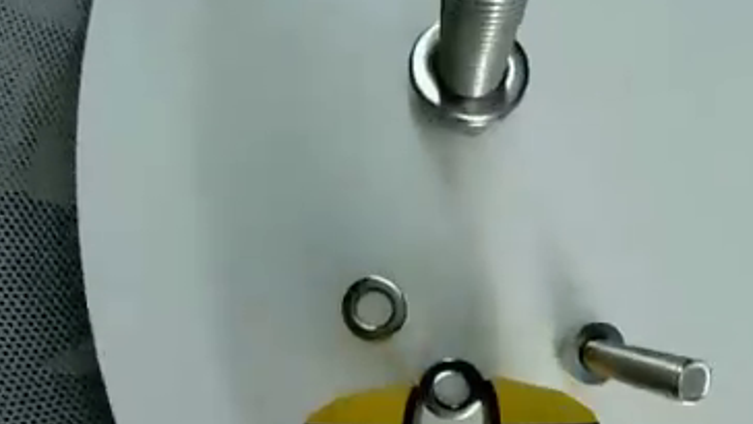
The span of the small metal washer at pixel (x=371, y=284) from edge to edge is 2.0 centimeters.
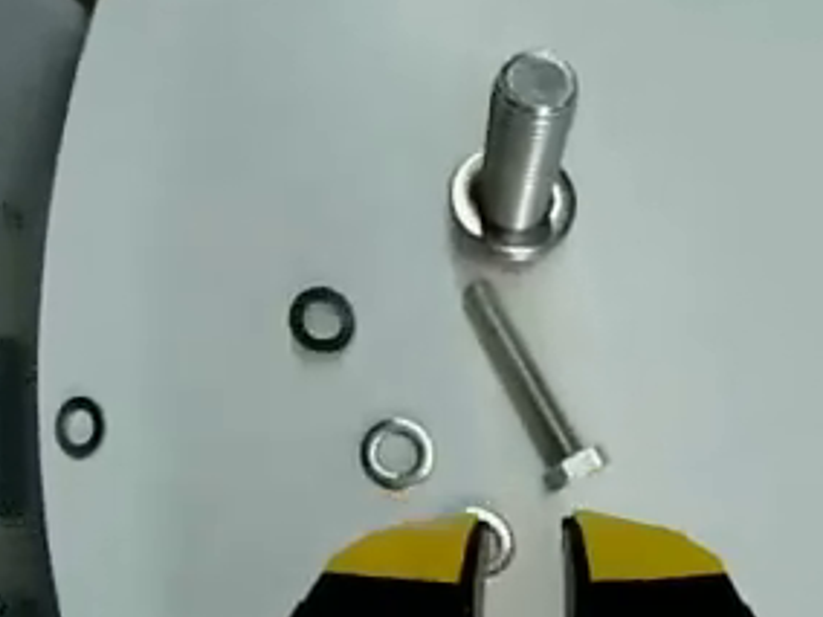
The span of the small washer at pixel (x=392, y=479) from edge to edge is 1.9 centimeters.
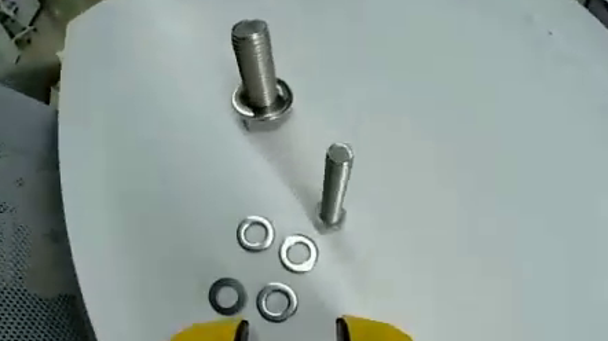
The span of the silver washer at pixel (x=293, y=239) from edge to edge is 1.8 centimeters.
